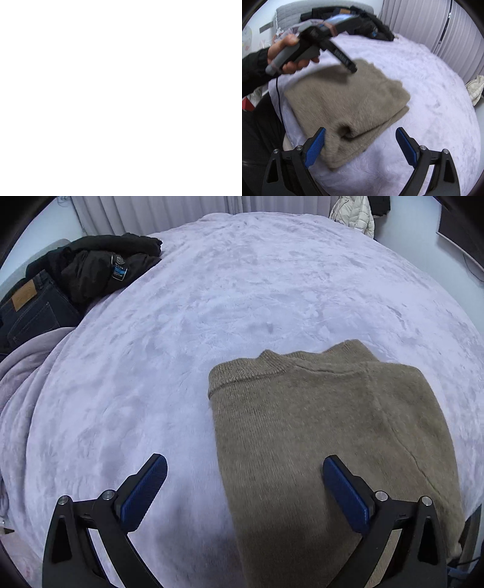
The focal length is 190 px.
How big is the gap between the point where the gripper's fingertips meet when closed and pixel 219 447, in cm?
1.9

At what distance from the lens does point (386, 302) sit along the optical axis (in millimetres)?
243

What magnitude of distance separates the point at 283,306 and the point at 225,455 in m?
0.229

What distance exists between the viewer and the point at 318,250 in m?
0.350

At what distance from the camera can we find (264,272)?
0.984ft

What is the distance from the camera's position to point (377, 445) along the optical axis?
118 mm

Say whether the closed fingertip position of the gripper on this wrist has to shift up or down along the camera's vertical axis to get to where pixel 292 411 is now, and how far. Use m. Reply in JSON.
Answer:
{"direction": "up", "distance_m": 0.027}

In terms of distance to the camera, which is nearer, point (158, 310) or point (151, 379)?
point (151, 379)

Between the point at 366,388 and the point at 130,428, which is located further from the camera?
the point at 130,428

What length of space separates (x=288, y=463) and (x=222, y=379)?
0.093 meters

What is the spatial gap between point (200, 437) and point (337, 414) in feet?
0.407

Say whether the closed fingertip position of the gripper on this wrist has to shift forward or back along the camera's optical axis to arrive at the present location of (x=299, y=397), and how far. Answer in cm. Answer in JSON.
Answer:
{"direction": "forward", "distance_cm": 2.2}

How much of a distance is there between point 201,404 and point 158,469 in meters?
0.098

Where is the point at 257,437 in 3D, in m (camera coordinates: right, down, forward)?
(0.010, 0.026, 0.133)

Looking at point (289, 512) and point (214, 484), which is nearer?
point (289, 512)

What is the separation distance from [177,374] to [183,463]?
105mm

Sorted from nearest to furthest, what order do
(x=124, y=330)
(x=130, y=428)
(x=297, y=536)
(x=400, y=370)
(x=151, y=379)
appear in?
(x=297, y=536)
(x=400, y=370)
(x=130, y=428)
(x=151, y=379)
(x=124, y=330)

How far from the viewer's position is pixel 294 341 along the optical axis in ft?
0.704

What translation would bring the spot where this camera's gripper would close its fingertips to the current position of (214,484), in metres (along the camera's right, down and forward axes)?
(-0.024, 0.034, 0.013)

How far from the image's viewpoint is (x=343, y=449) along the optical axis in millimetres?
122

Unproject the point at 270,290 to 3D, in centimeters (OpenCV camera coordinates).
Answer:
(4.5, -18.9, 27.0)

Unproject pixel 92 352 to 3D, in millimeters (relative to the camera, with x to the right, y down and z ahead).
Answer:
(-281, -93, 255)

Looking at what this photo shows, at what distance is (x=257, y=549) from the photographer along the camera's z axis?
3.42 inches

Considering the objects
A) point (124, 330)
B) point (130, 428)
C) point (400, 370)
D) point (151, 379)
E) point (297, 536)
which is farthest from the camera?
point (124, 330)

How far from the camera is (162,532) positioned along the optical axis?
12.3 centimetres

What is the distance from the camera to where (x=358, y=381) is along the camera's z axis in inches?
5.97

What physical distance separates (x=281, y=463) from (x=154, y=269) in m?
0.582
